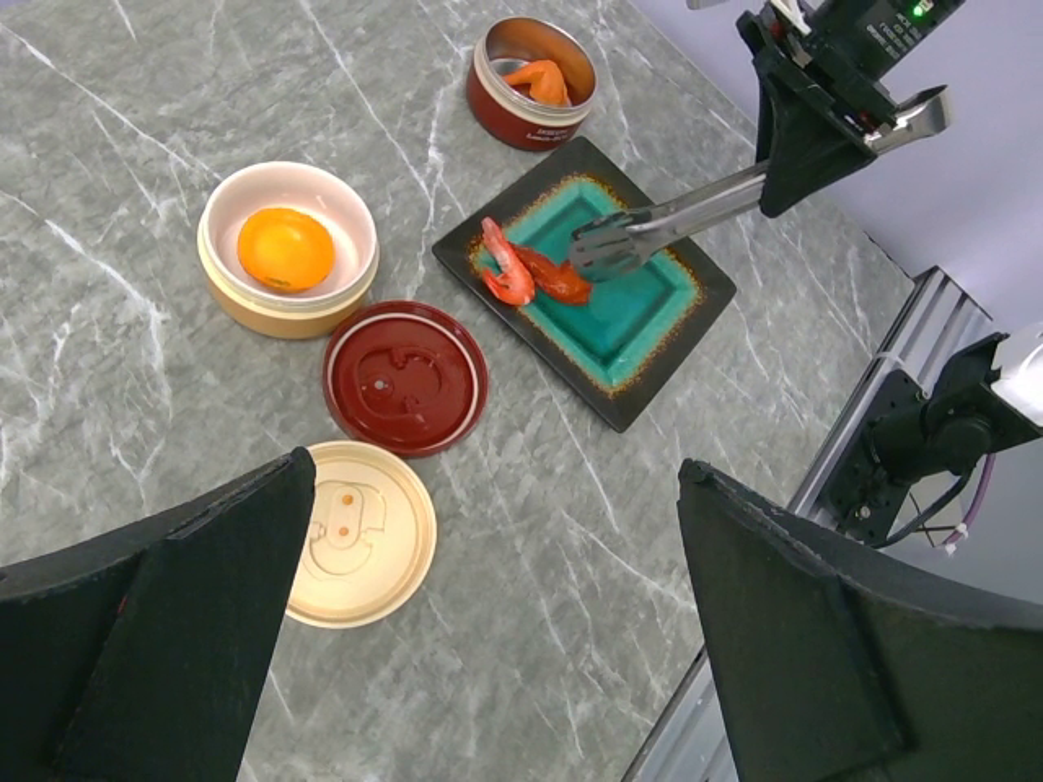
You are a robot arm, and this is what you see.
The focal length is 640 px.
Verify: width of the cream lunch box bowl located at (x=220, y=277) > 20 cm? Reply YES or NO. NO.
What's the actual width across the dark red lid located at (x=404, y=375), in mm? About 119 mm.
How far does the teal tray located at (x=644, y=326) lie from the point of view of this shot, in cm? About 55.2 cm.
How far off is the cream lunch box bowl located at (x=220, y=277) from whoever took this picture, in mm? About 402 mm.
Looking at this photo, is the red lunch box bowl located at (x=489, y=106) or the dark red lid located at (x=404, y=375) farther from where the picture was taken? The red lunch box bowl.
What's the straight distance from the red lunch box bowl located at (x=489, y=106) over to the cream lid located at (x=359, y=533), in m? About 0.380 m.
